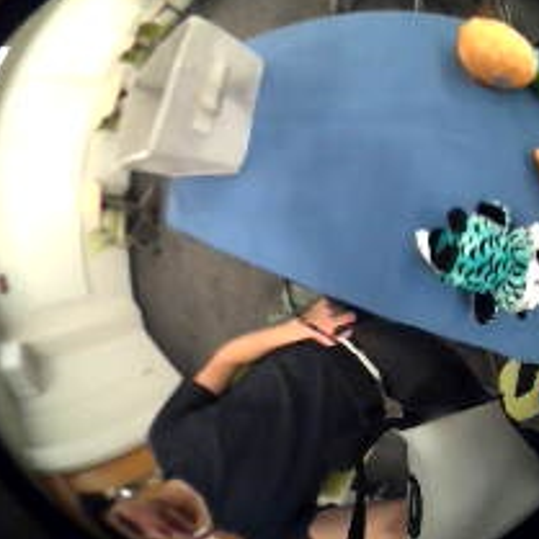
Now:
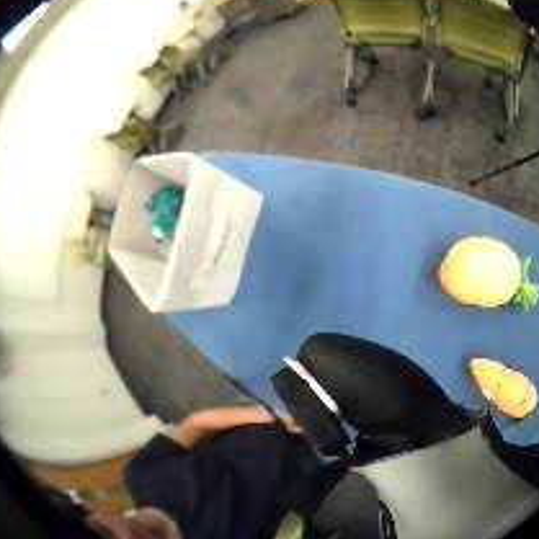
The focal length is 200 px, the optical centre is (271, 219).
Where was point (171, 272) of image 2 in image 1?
[168, 102]
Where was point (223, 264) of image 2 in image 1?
[227, 117]
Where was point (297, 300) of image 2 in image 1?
[318, 132]
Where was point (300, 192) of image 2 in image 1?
[298, 40]
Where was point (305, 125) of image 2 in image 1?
hidden
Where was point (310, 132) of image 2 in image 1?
hidden
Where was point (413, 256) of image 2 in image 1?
[428, 57]
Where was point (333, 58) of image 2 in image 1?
out of view
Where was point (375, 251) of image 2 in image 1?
[388, 60]
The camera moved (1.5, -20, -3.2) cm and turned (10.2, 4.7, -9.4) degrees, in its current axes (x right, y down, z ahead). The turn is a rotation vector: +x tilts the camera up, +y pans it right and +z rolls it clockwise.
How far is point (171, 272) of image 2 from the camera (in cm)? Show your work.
In image 1: (168, 102)
Lens distortion: too large to triangulate
Estimated depth ≈ 25.2 cm
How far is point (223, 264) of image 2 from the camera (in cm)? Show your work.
In image 1: (227, 117)
Lens distortion: too large to triangulate
Estimated depth ≈ 33.9 cm
